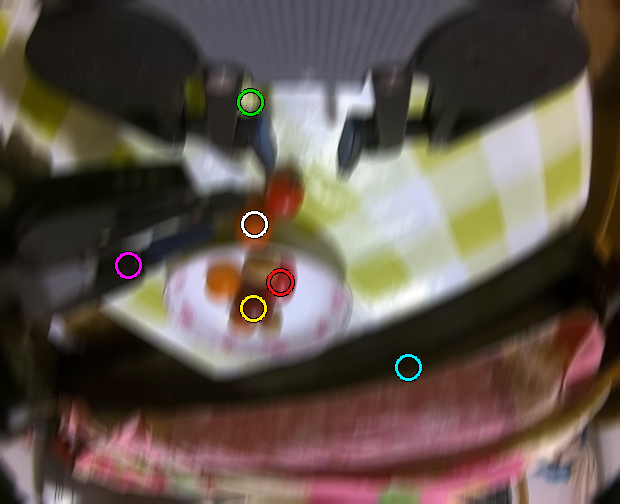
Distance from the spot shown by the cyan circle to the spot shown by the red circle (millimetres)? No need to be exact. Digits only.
187
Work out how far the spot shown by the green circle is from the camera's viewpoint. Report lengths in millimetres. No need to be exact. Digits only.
173
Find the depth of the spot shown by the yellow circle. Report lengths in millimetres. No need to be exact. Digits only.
254
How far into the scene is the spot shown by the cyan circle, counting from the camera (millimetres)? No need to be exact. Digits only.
296
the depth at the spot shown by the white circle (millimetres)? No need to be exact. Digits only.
207
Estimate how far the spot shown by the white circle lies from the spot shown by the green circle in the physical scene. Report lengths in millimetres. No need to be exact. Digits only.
86
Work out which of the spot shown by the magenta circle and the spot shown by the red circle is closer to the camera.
spot shown by the magenta circle
